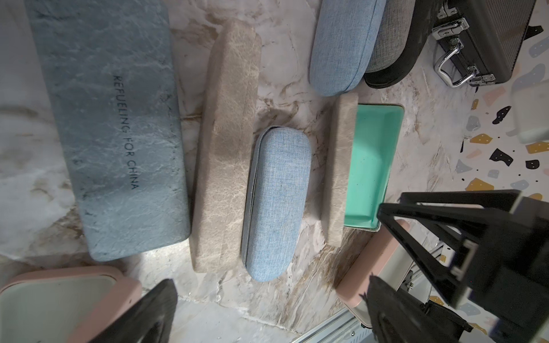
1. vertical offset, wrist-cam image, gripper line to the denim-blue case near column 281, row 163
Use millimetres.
Up 15 millimetres
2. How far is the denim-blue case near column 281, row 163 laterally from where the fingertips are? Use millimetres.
Right 10 millimetres
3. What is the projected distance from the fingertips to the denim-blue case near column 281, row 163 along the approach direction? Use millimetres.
About 110 millimetres
